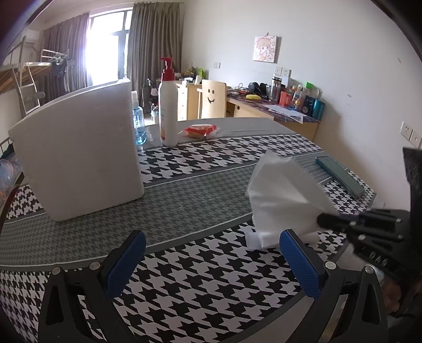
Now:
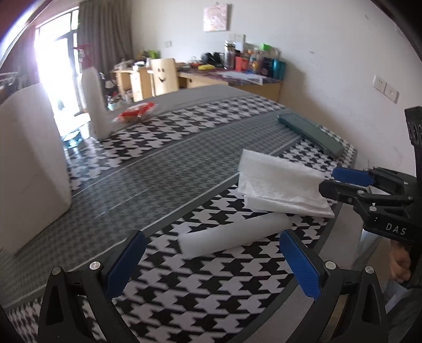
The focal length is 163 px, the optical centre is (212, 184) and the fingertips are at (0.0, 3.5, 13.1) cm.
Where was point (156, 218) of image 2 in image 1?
[219, 222]
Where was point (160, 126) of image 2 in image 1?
[223, 148]
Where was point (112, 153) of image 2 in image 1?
[182, 161]
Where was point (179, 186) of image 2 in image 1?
[238, 202]
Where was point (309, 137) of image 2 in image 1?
[338, 179]
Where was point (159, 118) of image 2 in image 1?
[221, 141]
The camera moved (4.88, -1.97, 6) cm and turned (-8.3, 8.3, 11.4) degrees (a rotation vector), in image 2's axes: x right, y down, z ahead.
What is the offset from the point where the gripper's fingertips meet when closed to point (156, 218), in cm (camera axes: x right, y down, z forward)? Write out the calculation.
In image 1: (219, 222)
Lens distortion: too large to triangulate
Depth ≈ 14.8 cm
Right of the camera ≈ -5.4 cm
Down from the camera ≈ 3.3 cm
From the fingertips = (right, down, depth) - fingertips = (-5.4, 3.3, 14.8) - (0.0, 3.5, 13.1) = (-5.4, -0.2, 1.7) cm
If I closed now, would that point be between the fingertips? no
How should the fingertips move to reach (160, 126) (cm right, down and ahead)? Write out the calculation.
In image 1: (223, 148)
Lens distortion: too large to triangulate
Depth ≈ 27.6 cm
Right of the camera ≈ -9.5 cm
Down from the camera ≈ -10.6 cm
From the fingertips = (right, down, depth) - fingertips = (-9.5, -10.6, 27.6) - (0.0, 3.5, 13.1) = (-9.5, -14.1, 14.5) cm
If I closed now, would that point be between the fingertips? no
